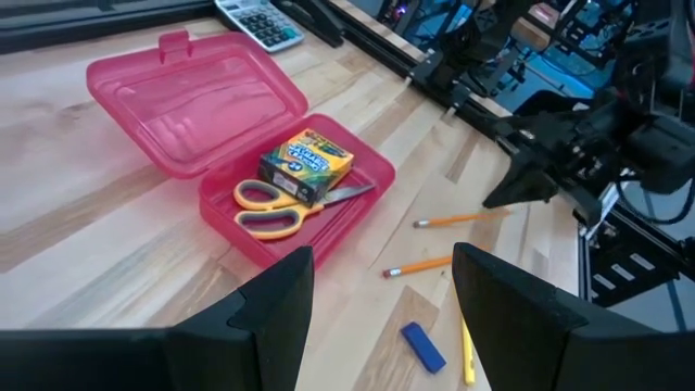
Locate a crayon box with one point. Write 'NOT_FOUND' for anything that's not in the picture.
(307, 163)
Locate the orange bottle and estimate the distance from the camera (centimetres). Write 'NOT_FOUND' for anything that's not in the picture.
NOT_FOUND
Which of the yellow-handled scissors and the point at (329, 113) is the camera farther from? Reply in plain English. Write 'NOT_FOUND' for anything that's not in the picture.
The point at (329, 113) is farther.
